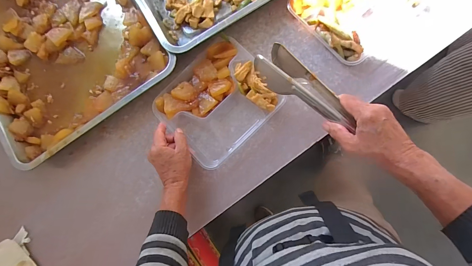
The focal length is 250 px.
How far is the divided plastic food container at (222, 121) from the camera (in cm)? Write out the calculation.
Endpoints: (169, 131), (250, 54)
Actual size ≈ 21.6 cm
Apparent size = √((250 − 169)² + (131 − 54)²) = 112 px
Distance from the camera = focal length × actual size ÷ apparent size = 250 × 21.6 ÷ 112 = 48.2 cm
